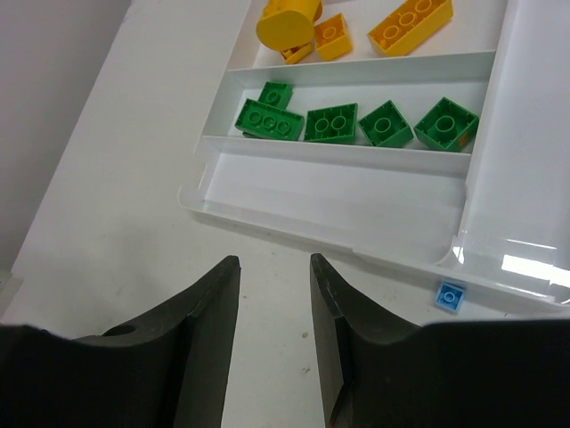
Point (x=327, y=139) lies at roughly 29.8 cm from the camera.
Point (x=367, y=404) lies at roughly 5.7 cm from the camera.
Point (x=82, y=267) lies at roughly 47.0 cm from the camera.
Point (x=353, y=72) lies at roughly 31.6 cm from the camera.
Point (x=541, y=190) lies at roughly 23.3 cm from the camera.
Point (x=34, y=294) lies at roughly 50.9 cm from the camera.
